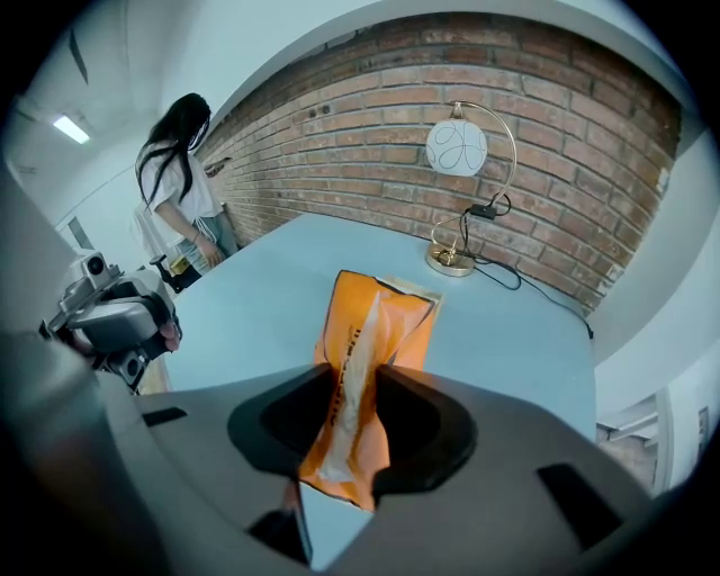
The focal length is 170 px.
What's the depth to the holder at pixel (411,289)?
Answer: 33.0 centimetres
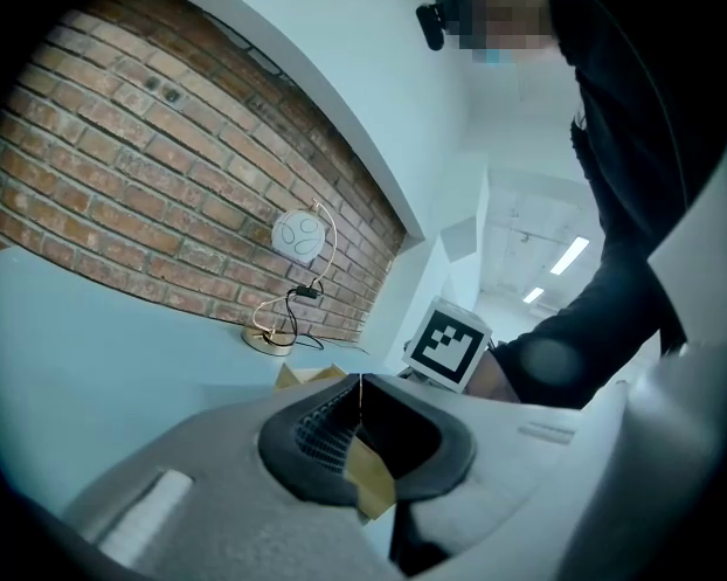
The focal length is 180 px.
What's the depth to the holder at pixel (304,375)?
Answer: 29.2 centimetres
